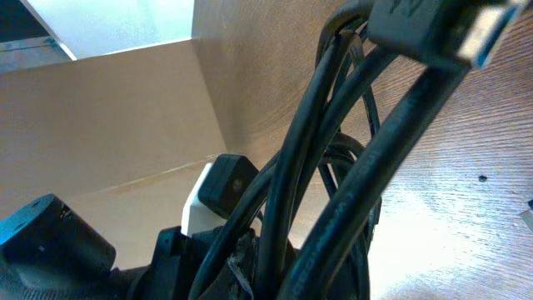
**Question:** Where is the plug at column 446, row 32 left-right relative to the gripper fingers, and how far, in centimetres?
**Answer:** 3.6 right

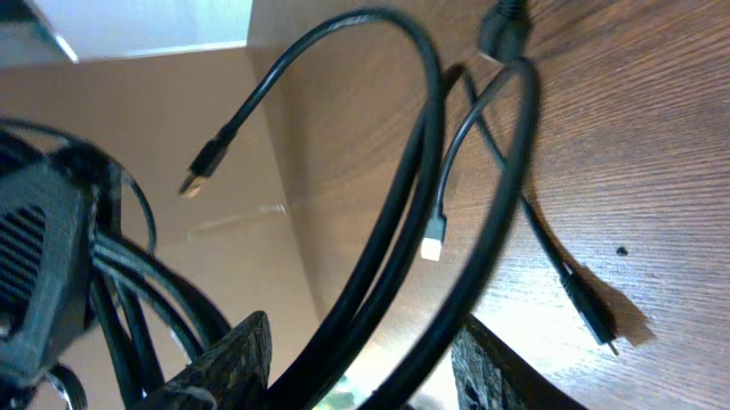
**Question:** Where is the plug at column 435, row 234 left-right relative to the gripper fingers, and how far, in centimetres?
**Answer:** 6.3 right

